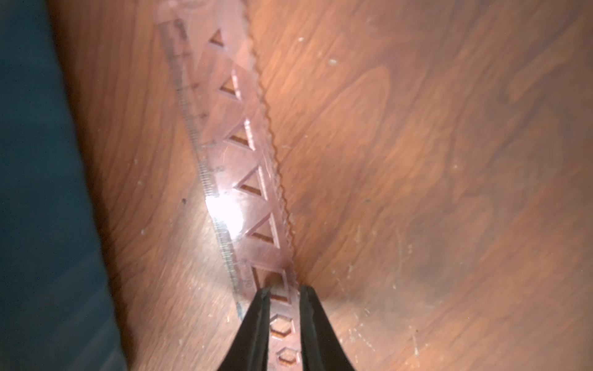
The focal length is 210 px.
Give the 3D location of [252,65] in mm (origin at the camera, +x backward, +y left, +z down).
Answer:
(-71, 13, -38)

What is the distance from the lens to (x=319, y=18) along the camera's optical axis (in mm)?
68

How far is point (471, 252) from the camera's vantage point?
0.09m

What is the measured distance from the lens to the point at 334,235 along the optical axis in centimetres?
8.8

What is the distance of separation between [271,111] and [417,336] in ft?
0.39

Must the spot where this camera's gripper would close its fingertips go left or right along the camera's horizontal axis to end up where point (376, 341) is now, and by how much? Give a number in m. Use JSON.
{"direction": "right", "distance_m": 0.042}

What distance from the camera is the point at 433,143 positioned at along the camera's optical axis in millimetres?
77

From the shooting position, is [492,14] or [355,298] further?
[355,298]

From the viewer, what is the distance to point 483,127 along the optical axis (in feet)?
0.25

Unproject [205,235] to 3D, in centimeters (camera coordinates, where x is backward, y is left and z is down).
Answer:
(-8.9, 3.6, 2.1)

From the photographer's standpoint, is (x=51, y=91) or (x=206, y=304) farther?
(x=206, y=304)

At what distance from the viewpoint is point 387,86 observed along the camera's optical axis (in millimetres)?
73

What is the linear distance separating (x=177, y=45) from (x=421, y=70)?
8.3 cm

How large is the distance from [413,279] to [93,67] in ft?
0.48

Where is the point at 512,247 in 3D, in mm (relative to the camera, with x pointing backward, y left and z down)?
(-87, -94, 25)

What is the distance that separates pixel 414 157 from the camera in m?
0.08

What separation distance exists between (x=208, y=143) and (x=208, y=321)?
3.16 inches

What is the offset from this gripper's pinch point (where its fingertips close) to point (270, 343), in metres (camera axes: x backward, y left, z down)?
(-0.007, 0.010, 0.023)

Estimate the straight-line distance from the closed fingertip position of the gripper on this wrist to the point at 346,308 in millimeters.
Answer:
26

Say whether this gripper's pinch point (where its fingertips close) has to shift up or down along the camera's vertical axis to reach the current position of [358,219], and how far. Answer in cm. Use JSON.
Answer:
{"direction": "up", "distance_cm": 3.7}

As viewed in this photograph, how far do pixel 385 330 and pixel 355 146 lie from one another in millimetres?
85

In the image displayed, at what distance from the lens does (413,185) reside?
0.268ft

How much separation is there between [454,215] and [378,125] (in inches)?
1.89

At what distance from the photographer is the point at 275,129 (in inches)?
3.04
